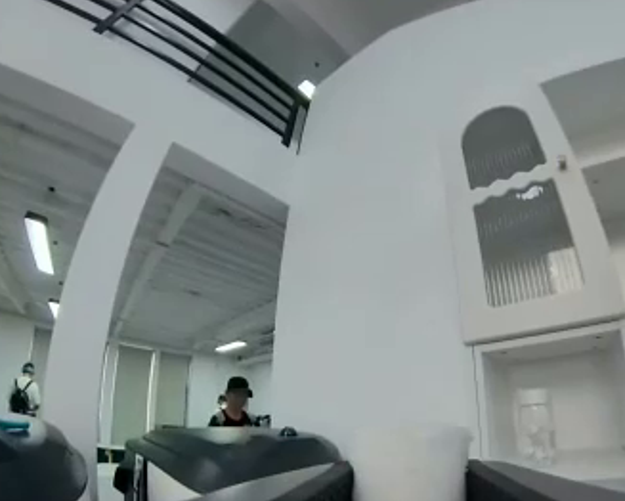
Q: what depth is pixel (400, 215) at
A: Approximately 107.5 cm.
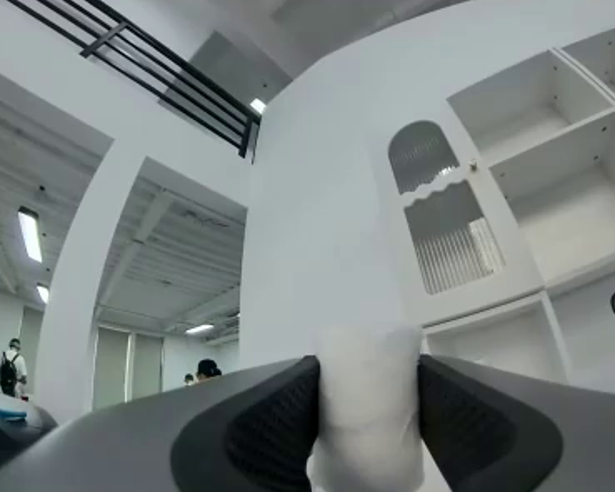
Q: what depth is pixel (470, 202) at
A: Approximately 48.3 cm.
